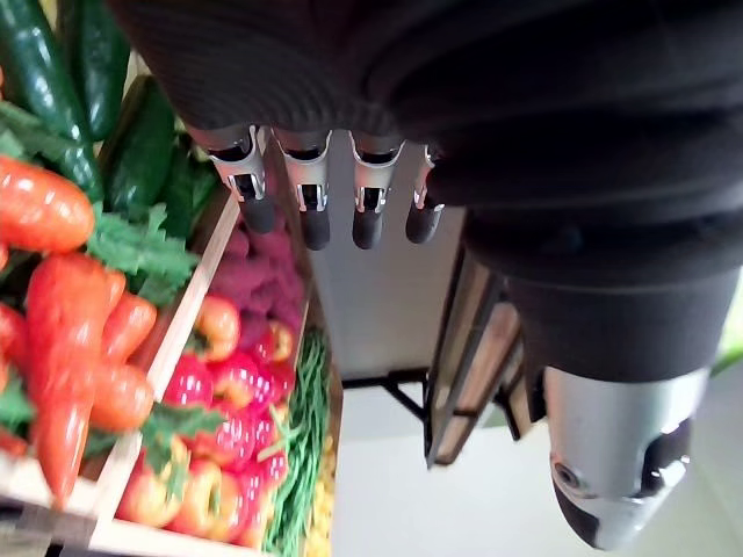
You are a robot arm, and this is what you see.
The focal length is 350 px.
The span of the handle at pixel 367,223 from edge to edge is 0.6 in.
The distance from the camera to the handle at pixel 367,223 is 7.1 in.
